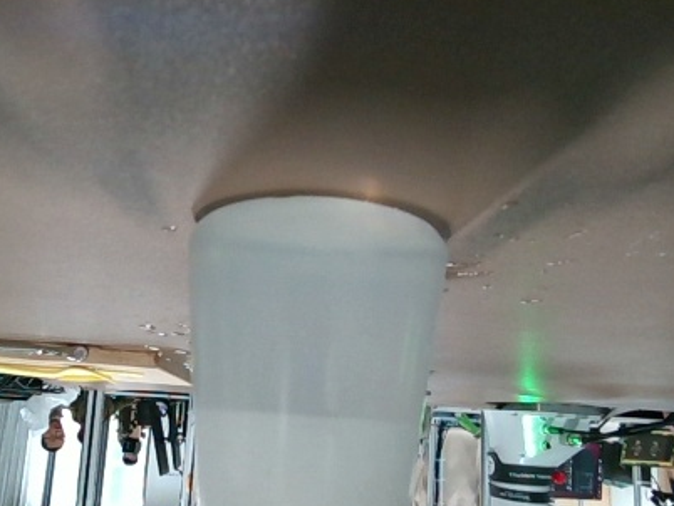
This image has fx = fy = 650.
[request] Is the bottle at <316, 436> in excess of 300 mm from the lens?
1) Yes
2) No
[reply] 2
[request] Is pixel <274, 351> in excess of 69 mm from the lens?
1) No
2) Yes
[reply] 2
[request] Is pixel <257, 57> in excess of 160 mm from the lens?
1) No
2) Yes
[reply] 1
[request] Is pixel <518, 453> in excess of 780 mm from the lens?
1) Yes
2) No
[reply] 1
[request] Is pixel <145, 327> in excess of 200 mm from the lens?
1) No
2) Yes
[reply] 2
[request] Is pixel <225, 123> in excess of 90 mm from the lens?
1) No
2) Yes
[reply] 2
